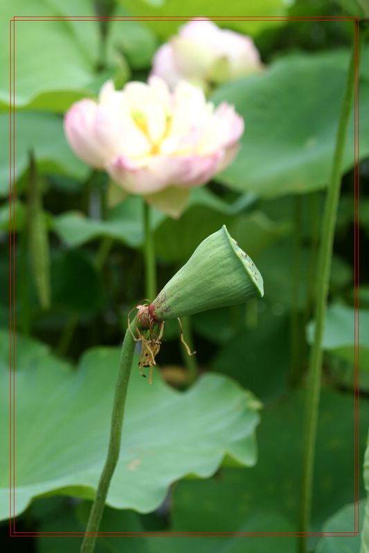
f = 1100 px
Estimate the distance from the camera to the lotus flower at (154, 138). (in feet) 4.0
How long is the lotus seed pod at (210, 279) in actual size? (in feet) 0.3
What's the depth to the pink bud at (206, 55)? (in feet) 5.1
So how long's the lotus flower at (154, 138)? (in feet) 0.6
